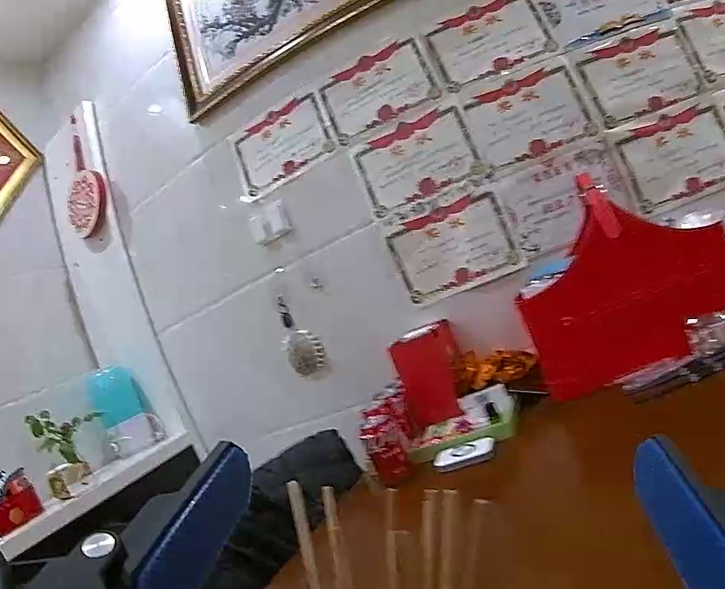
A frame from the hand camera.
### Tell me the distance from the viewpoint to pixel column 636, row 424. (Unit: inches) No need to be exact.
Somewhere near 23 inches.

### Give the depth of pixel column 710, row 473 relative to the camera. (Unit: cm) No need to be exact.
Around 39 centimeters.

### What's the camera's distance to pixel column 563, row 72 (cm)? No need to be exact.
Roughly 89 centimeters.

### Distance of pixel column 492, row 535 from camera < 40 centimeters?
no

